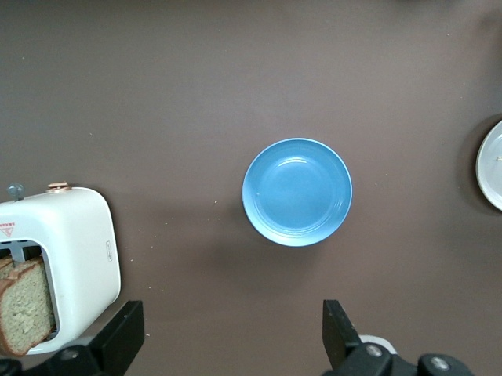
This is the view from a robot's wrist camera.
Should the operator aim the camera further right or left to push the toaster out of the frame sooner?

right

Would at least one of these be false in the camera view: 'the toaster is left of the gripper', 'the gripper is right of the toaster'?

no

